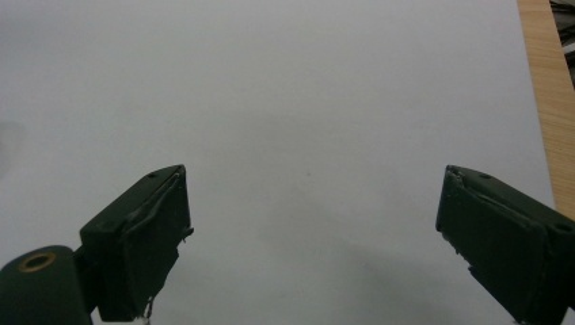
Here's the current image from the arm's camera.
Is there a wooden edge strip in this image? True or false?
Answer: True
